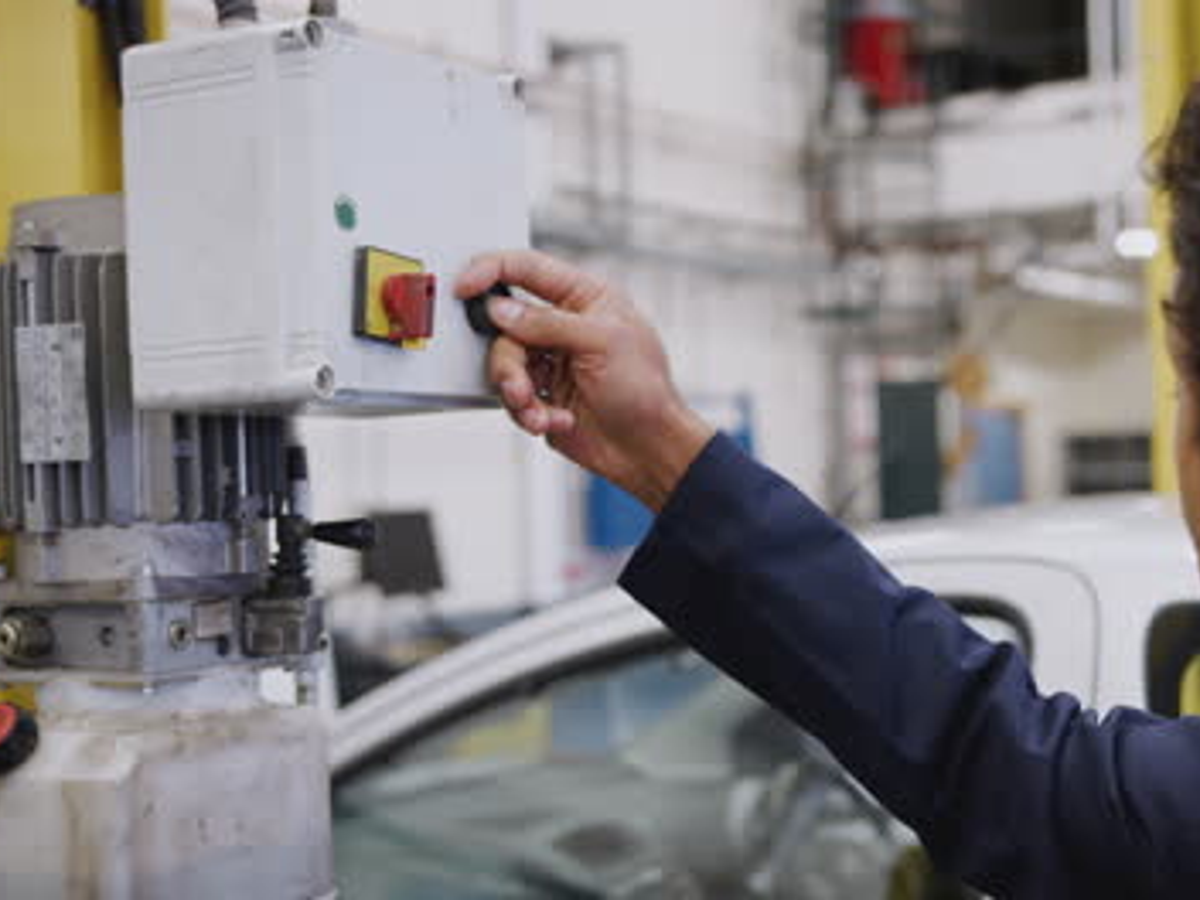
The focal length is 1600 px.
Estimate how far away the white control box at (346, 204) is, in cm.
100.4
